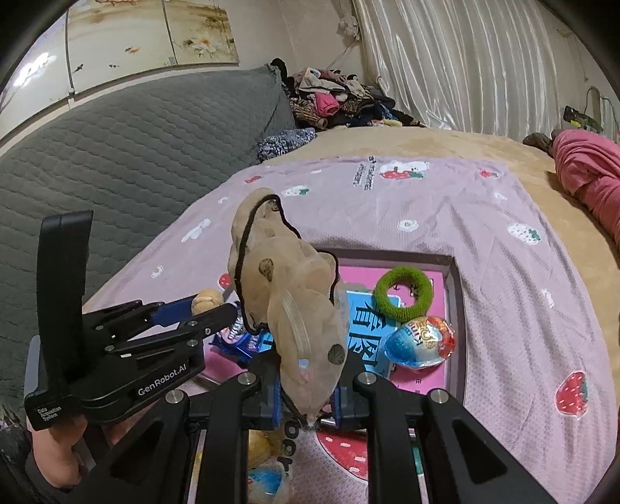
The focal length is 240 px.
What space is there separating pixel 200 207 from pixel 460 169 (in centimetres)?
76.9

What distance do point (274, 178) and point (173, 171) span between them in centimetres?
38.4

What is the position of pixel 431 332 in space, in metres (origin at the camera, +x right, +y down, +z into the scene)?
(0.110, 0.055, 0.187)

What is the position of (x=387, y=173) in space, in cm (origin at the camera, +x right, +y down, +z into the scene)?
(21.4, -26.4, 57.8)

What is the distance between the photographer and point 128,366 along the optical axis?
94 mm

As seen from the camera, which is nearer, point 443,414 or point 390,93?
point 443,414

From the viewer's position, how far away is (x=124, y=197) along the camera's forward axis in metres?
0.549

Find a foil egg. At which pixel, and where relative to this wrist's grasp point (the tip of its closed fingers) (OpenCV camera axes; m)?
(420, 341), offset (0.098, 0.025, 0.057)

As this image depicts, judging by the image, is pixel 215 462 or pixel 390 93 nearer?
pixel 215 462

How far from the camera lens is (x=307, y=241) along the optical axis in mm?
398

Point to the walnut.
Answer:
[208, 299]

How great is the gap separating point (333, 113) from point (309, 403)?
166.0 centimetres

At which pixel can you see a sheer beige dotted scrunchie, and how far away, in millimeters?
[287, 294], 81 millimeters

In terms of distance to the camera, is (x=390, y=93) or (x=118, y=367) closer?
(x=118, y=367)

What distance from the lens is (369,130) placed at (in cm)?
113.9

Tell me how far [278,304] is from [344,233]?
0.329m

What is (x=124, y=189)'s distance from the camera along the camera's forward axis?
543 mm

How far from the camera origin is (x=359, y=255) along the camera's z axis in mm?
332

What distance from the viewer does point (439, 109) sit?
155.3 centimetres

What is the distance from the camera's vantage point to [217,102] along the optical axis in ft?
2.772
